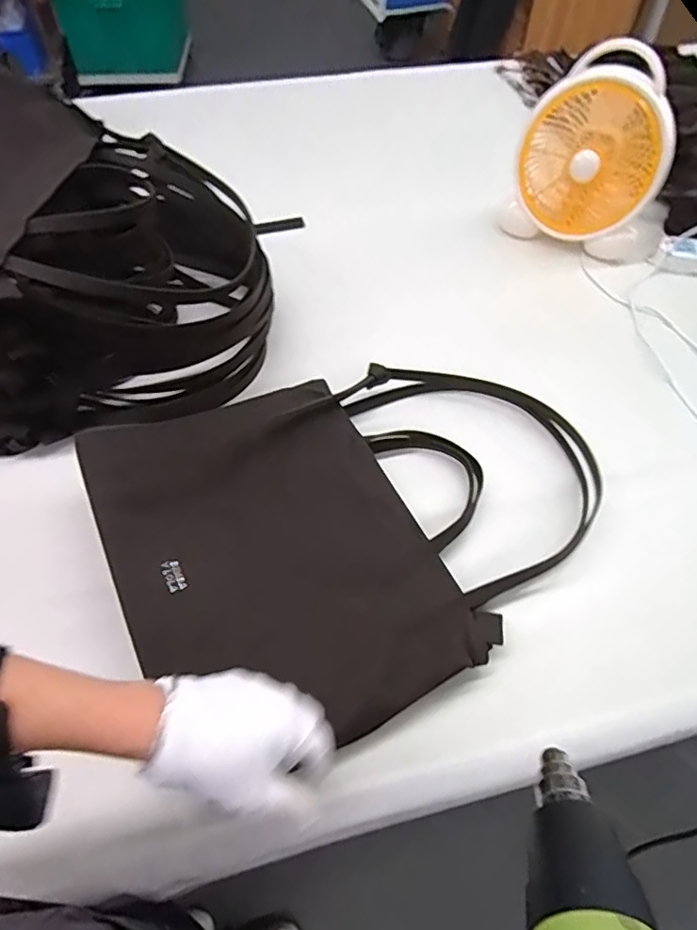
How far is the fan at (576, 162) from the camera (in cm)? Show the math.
Edge pixels: (628, 37), (570, 243)
Real span ~ 31.3 cm
Span in the image = sqrt((628 - 570)**2 + (243 - 37)**2) = 214 px
Focal length ~ 550 px
Distance = focal length * real span / span in the image = 550 * 31.3 / 214 = 80.4 cm
